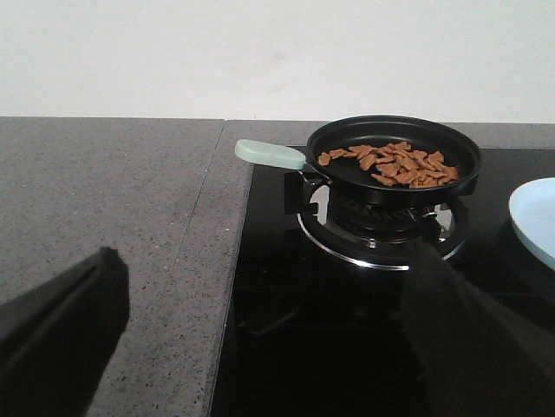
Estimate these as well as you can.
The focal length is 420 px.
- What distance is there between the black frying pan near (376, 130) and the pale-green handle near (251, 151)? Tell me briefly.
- 192 millimetres or so.
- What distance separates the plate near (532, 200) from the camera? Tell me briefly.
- Maybe 466 millimetres.
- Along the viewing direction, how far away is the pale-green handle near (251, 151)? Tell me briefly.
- 350 millimetres from the camera.
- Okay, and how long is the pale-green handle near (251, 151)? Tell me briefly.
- around 63 millimetres
